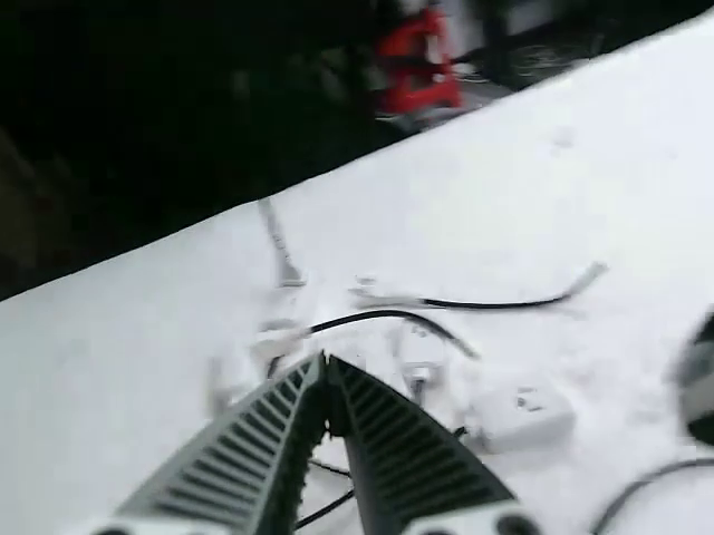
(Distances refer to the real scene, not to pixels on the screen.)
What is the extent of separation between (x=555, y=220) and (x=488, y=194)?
0.065m

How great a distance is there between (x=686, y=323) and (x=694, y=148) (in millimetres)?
200

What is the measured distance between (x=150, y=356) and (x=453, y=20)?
2327mm

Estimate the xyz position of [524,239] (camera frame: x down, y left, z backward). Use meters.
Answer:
(-0.023, -0.129, -0.389)

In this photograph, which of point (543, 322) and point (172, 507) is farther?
point (543, 322)

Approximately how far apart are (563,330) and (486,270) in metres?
0.074

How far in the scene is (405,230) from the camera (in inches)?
16.89

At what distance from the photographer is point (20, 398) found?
0.382m

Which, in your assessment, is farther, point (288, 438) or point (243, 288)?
point (243, 288)

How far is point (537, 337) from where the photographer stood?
0.320 meters

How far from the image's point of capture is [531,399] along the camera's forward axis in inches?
10.51

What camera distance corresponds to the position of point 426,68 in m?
2.201

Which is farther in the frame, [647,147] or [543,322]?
[647,147]

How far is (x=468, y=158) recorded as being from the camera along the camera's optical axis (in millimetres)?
490

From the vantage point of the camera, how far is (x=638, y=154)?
43.5cm

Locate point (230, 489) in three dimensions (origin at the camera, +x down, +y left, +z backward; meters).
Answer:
(0.036, 0.021, -0.082)

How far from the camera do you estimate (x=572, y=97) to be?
533mm

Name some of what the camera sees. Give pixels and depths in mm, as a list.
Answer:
- white block [519,416]: 262 mm
